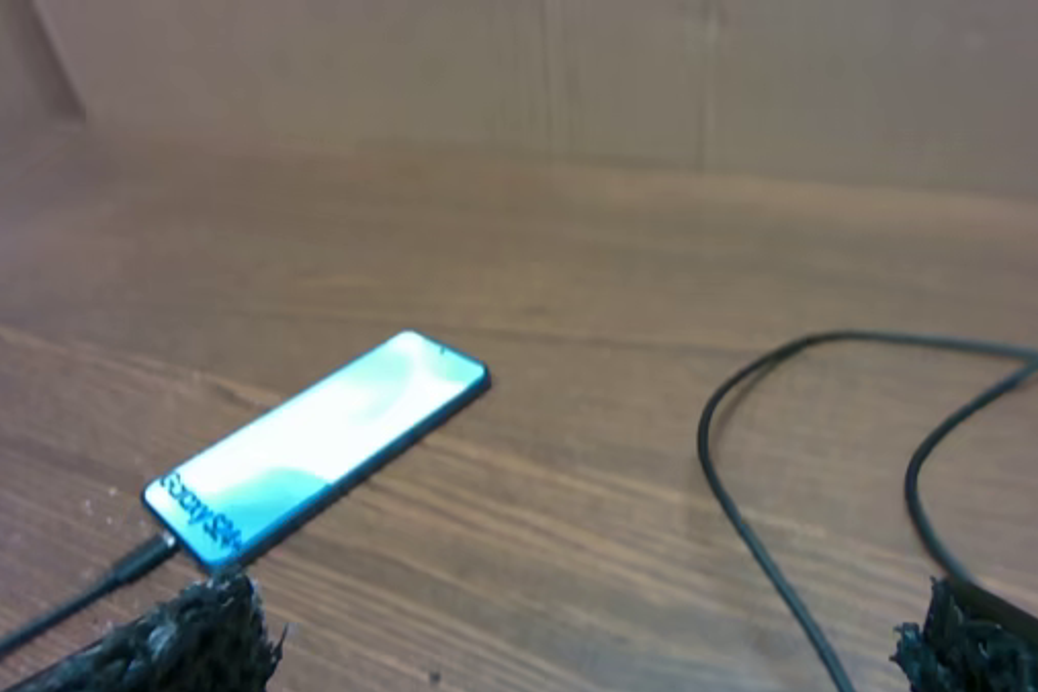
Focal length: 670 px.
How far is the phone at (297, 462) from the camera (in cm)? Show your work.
Real size ≈ 15.7 cm
Edges: (176, 535), (471, 358)
Size in the image = √((471 − 176)² + (535 − 358)²) = 344 px
Distance from the camera = focal length × real size ÷ size in the image = 670 × 15.7 ÷ 344 = 30.6 cm
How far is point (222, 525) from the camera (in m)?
0.28
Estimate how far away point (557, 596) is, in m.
0.26
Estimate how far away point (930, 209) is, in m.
0.51
